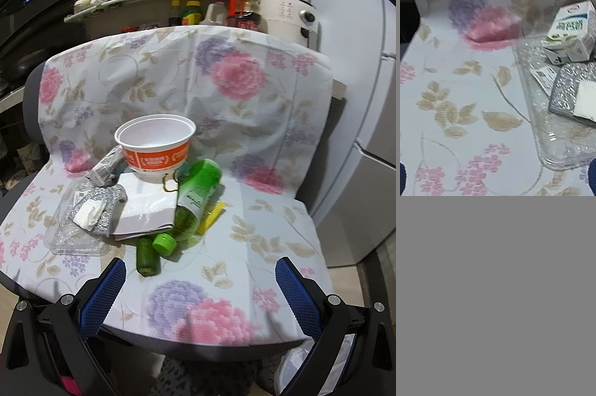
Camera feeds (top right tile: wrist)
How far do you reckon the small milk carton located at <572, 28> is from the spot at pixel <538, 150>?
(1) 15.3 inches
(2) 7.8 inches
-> (2) 7.8 inches
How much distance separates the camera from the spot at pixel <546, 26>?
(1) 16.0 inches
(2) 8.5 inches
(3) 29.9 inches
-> (1) 16.0 inches
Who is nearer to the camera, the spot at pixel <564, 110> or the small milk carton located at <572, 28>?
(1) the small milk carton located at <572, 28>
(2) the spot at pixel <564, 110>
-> (2) the spot at pixel <564, 110>
